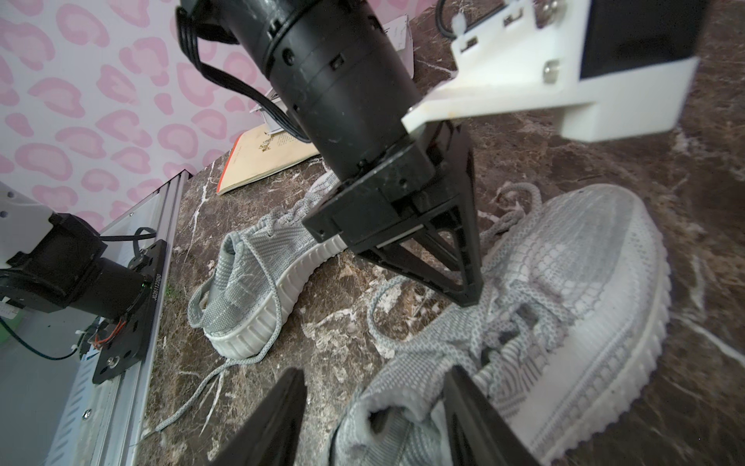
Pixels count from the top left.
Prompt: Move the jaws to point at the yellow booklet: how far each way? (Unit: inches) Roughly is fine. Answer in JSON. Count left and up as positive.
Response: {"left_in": 7, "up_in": 0}

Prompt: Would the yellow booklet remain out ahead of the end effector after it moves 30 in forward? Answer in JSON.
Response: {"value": false}

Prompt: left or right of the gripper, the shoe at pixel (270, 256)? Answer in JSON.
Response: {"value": "left"}

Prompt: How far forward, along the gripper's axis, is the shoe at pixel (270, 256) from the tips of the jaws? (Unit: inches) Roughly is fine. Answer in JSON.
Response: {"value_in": 5}

